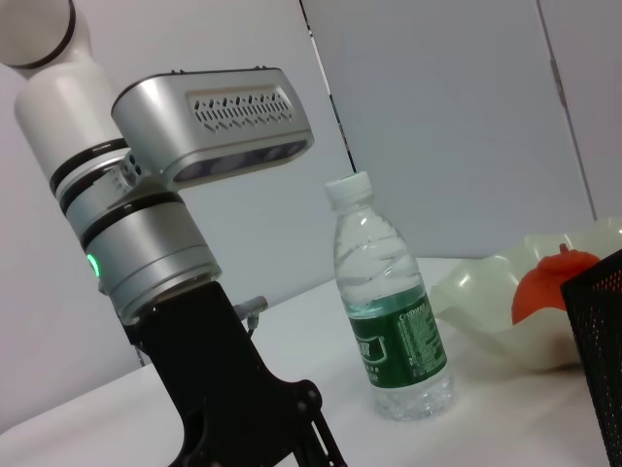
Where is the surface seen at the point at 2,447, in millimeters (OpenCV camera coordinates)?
(-356, 240, 671)

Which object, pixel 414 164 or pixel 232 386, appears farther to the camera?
pixel 414 164

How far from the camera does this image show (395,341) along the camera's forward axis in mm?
414

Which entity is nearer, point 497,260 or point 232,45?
point 497,260

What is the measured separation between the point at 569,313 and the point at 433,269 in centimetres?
53.9

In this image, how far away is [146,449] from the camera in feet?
1.77

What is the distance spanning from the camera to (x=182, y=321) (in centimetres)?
27.6

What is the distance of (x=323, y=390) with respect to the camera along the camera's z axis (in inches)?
21.14

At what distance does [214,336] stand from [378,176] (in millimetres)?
668

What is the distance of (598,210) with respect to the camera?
2.000 feet

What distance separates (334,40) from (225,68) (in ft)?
0.55

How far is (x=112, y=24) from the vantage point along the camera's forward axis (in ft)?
2.66

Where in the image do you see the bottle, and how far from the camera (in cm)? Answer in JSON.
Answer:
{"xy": [389, 311], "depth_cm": 41.1}

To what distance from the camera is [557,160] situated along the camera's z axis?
2.059ft

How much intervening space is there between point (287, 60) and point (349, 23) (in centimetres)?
12.2

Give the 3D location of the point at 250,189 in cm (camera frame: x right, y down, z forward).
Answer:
(-10.2, -6.9, 89.5)

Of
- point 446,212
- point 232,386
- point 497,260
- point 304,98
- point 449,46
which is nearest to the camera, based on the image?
point 232,386

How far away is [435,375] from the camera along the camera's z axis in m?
0.42
